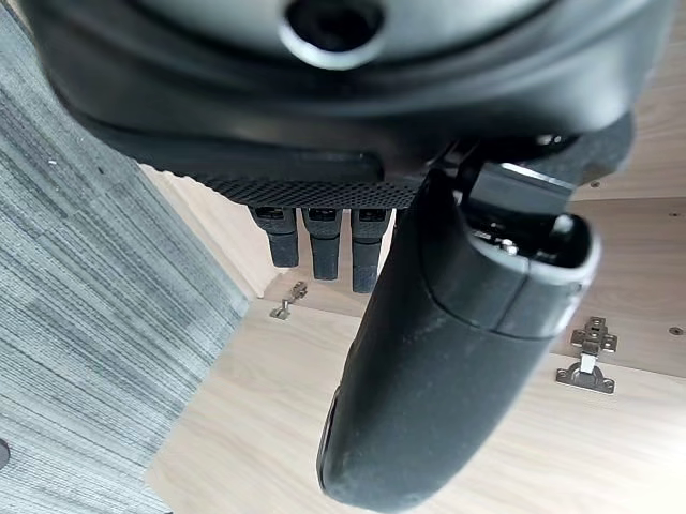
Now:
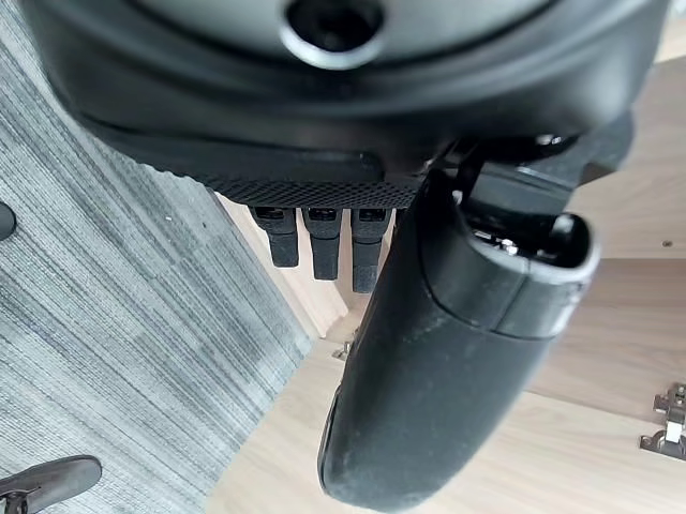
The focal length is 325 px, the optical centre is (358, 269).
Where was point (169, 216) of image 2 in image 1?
[54, 160]
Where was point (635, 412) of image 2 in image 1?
[554, 348]
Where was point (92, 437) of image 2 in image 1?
out of view
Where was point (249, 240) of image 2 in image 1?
[162, 190]
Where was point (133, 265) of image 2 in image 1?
[13, 219]
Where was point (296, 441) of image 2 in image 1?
[231, 403]
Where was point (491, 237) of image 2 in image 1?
on the gripper
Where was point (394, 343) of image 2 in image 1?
on the gripper
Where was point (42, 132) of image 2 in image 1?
out of view
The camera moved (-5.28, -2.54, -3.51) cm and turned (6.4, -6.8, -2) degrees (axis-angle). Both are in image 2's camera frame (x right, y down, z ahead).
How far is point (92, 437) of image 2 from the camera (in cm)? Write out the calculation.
Same point in image 1: out of view, so can't triangulate
Depth by eye: about 55.5 cm
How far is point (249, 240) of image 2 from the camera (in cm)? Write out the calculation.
Same point in image 1: (162, 190)
Lens distortion: small
Without the rotation = (162, 190) rotated by (-6.4, 6.8, 2) degrees = (217, 226)
Shift in x = 217 - 249 = -32 px
Pixels from centre = 217 - 358 = -141 px
Depth = (focal length * move right - pixels from centre * move ahead) / shift = (325 * (-5.28) - (-141) * (-3.51)) / (-32) = (-1716 - 494.91) / (-32) = -2210.91 / (-32) = 69.1 cm
